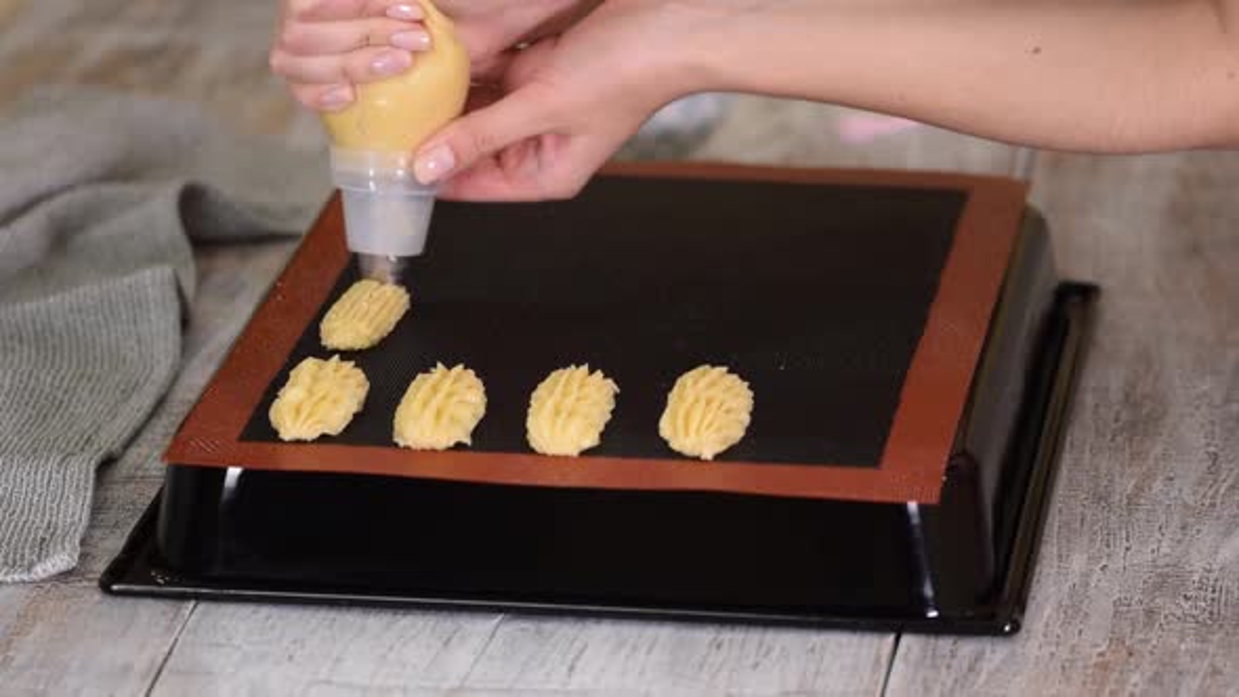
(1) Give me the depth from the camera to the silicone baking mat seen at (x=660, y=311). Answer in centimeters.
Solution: It's about 161.7 centimeters away.
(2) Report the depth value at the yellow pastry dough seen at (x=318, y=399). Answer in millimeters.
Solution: I'd estimate 1500 millimeters.
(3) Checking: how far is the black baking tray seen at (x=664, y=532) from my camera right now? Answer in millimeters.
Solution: It's 1458 millimeters away.
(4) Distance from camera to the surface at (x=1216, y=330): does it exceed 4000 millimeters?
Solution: No
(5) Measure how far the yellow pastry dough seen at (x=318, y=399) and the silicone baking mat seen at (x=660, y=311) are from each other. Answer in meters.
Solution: I get 0.213 meters.
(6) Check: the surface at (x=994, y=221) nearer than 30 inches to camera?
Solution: No
